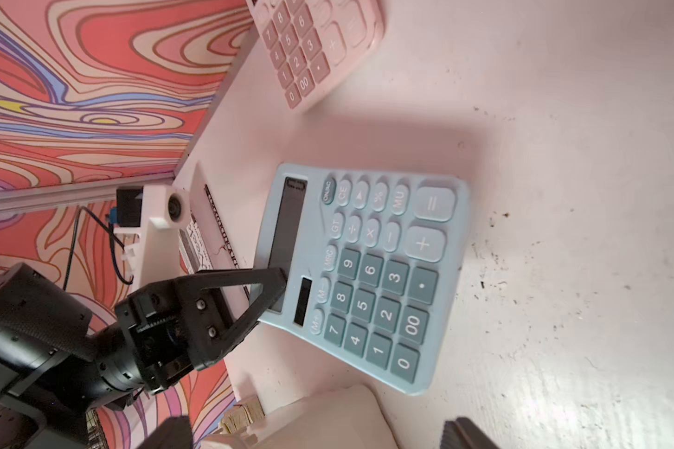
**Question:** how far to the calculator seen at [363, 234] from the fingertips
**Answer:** About 13.1 cm straight-line.

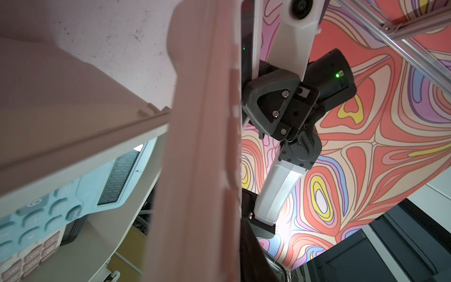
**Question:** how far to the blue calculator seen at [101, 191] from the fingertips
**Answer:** About 14.0 cm straight-line.

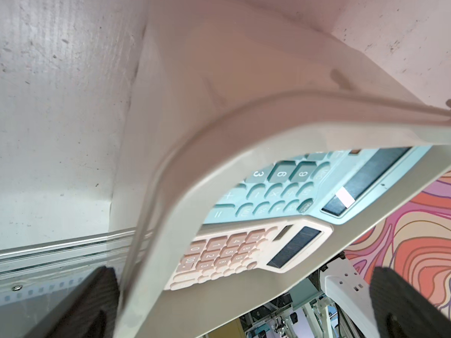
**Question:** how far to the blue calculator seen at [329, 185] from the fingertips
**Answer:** About 11.9 cm straight-line.

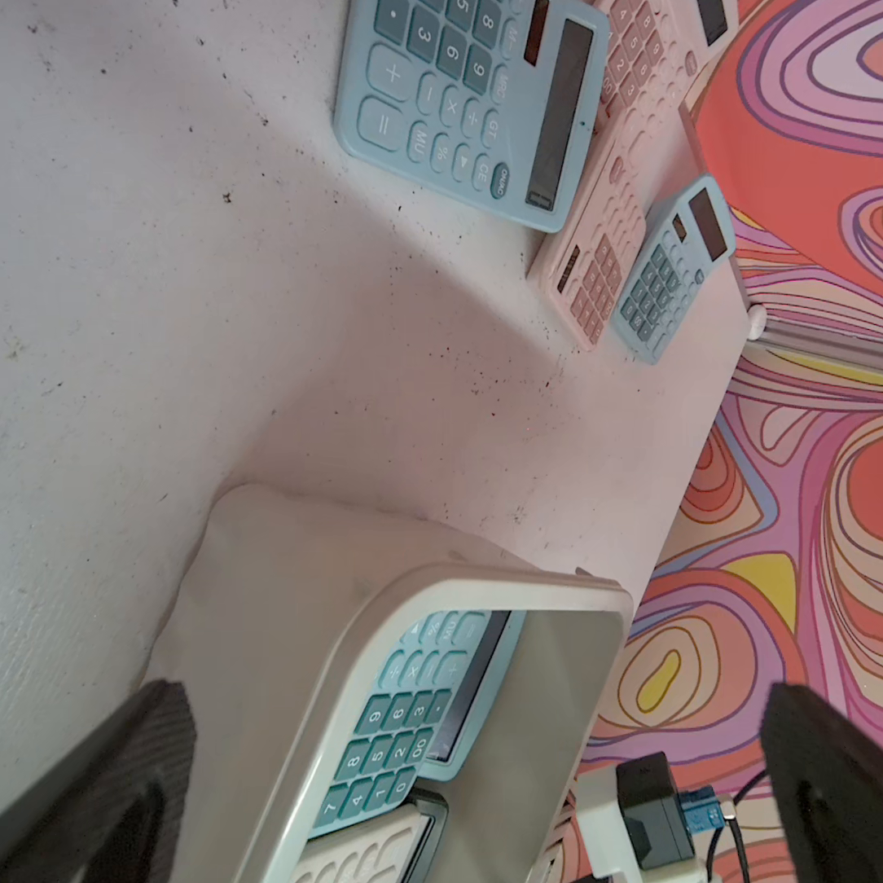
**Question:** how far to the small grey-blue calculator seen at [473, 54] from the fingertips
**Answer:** About 28.6 cm straight-line.

